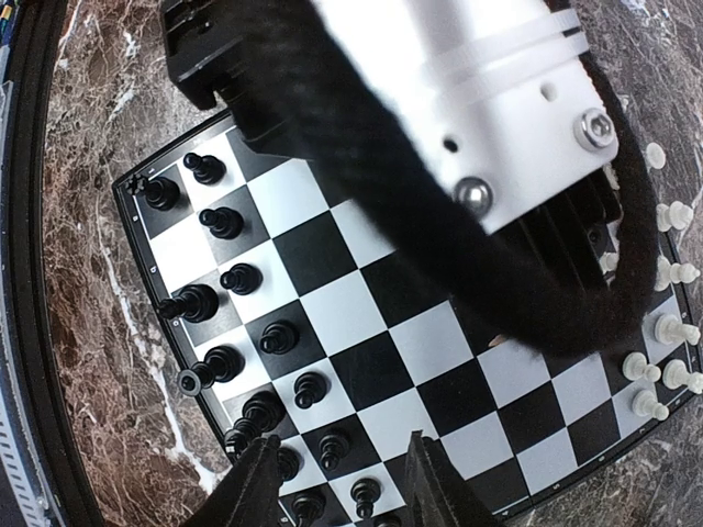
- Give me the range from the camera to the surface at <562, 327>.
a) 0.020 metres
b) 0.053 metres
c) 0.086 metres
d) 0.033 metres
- b
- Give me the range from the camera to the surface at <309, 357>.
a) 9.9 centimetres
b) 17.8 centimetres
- b
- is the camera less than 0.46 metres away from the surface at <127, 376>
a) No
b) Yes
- b
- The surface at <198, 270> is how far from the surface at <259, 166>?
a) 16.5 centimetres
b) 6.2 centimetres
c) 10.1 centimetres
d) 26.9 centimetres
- b
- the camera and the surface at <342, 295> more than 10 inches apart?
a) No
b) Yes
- a
